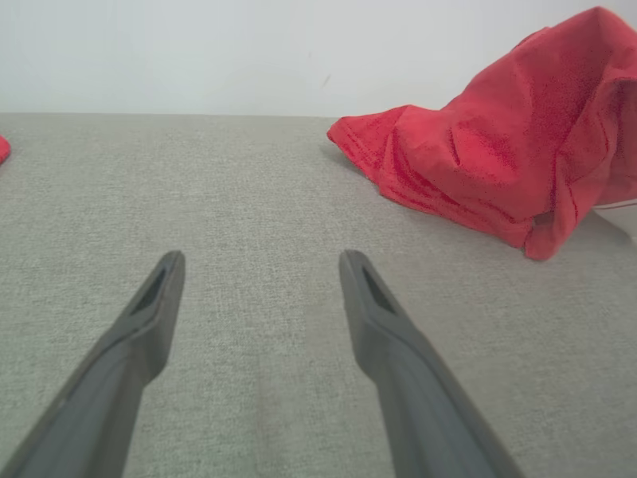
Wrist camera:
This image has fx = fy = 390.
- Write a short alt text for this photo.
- An open gripper over a gray surface, with crumpled red fabric at the upper right.
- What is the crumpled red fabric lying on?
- A gray surface
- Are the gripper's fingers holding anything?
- No, the gripper's fingers are open and empty.
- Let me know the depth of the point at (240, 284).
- about 219mm
